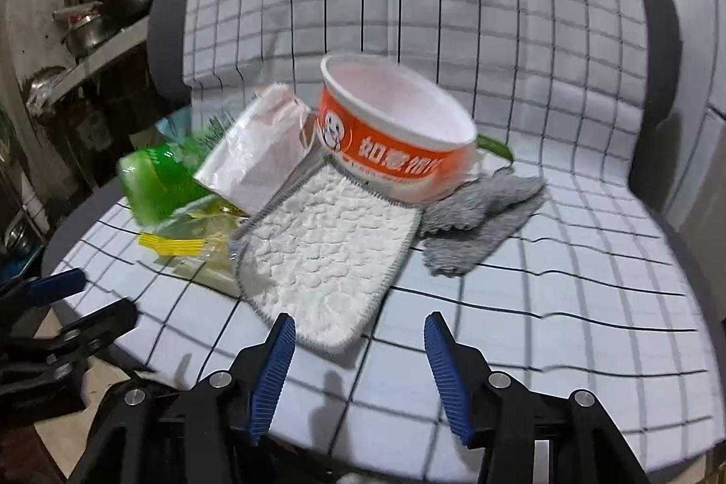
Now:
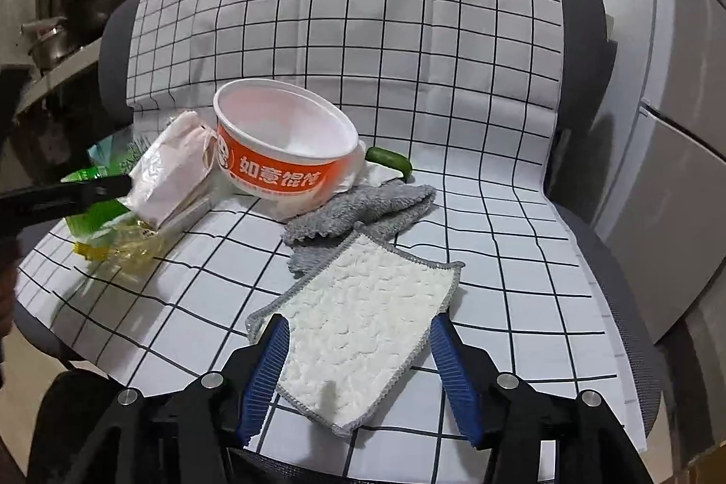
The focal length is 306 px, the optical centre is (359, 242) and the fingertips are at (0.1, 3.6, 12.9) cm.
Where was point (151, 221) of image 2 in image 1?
[246, 207]
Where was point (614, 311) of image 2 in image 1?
[702, 309]
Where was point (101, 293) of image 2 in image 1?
[180, 294]
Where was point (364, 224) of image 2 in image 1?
[492, 216]
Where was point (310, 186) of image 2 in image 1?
[428, 173]
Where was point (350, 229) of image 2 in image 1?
[483, 221]
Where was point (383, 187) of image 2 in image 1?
[497, 177]
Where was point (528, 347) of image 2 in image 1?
[646, 343]
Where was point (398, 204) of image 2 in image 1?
[520, 196]
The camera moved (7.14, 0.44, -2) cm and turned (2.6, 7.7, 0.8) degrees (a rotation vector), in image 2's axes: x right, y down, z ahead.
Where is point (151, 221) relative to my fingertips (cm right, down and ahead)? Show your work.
Same point in image 1: (246, 207)
Lens distortion: too large to triangulate
Depth: about 22.0 cm
Right of the camera: about -18.0 cm
Down from the camera: about -1.8 cm
Offset = (right, down, depth) - fingertips = (-18.0, -1.8, 22.0) - (0.1, 3.6, 12.9) = (-18.1, -5.4, 9.1) cm
Is that point where the fingertips would close? no
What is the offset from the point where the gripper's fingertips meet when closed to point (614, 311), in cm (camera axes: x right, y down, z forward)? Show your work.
Same point in image 1: (702, 309)
Lens distortion: too large to triangulate
Depth: about 19.0 cm
Right of the camera: about 22.0 cm
Down from the camera: about 5.9 cm
Offset = (right, down, depth) - fingertips = (22.0, 5.9, 19.0) - (0.1, 3.6, 12.9) = (21.9, 2.3, 6.1) cm
Is that point where the fingertips would close? no
